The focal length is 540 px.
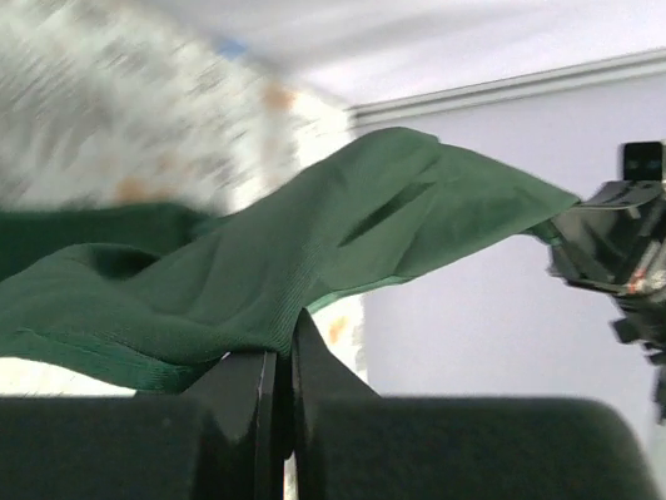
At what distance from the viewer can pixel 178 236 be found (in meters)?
0.496

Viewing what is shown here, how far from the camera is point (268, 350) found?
4.13 inches

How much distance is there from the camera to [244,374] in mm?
92

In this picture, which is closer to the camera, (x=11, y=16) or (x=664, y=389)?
(x=11, y=16)

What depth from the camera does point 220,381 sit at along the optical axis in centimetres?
8.8

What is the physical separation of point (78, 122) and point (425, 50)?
45.1cm

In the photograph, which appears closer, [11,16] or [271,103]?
[11,16]

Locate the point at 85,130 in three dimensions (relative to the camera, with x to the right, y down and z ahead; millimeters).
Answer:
(-200, -96, 419)

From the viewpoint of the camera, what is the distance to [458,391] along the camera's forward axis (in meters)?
0.928

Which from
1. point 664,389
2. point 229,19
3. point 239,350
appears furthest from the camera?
point 229,19

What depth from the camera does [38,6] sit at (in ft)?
1.258

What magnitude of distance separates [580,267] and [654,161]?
0.134 metres

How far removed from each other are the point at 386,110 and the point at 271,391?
90.4cm

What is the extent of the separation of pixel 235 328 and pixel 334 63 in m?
0.652

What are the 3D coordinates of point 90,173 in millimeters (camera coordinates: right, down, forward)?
(-197, -62, 423)

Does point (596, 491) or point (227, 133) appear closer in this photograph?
point (596, 491)

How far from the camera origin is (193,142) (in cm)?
54.1

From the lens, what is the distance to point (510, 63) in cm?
76.8

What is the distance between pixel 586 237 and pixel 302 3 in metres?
0.338

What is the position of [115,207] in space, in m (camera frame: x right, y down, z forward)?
(-0.185, -0.036, 0.444)

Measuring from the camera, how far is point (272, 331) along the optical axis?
11.5 cm

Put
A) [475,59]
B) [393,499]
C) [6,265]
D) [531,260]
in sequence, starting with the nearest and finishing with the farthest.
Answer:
[393,499]
[6,265]
[475,59]
[531,260]

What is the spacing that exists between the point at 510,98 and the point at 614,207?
46.4 centimetres
